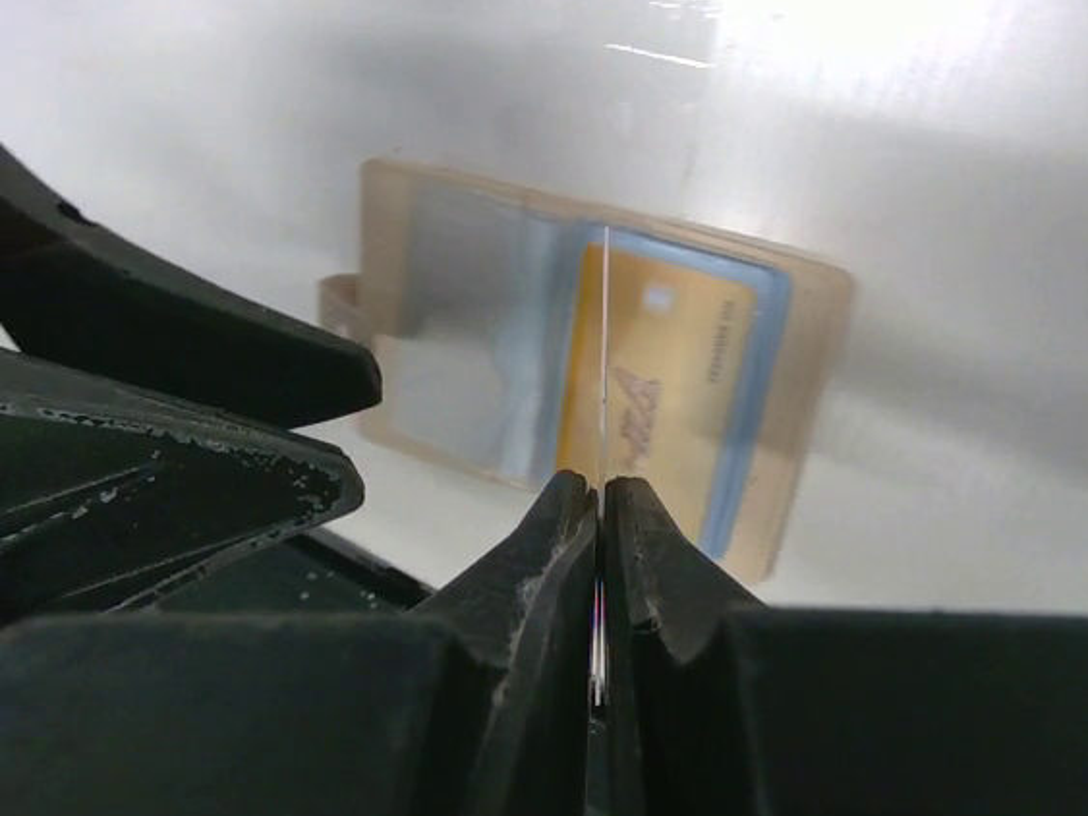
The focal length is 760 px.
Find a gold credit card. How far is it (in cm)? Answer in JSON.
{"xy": [681, 320], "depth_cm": 22.2}
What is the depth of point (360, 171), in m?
0.265
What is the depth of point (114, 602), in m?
0.145
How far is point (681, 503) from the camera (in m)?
0.241
